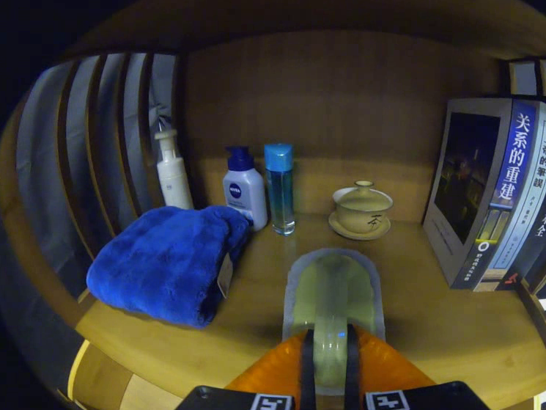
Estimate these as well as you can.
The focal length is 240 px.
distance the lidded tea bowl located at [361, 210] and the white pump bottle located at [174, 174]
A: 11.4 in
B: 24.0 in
A
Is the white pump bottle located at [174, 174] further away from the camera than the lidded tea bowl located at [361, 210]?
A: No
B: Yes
B
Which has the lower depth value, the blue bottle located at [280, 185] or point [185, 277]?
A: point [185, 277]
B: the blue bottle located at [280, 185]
A
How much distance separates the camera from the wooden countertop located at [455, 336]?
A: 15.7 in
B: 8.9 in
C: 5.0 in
C
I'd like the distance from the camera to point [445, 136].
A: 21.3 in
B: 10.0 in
B
